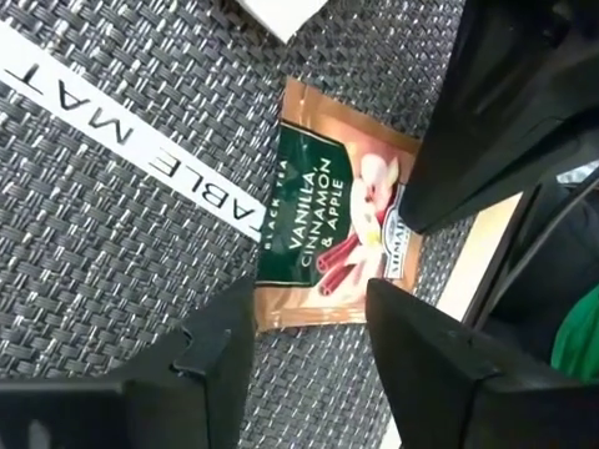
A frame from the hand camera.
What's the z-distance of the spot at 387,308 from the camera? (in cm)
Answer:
8.9 cm
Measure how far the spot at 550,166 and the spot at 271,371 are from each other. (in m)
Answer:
0.110 m
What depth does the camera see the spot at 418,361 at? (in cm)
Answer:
7.6 cm
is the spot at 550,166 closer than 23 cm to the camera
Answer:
yes
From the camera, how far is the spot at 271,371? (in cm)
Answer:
12.6 cm
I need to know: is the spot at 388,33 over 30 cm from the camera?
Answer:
no
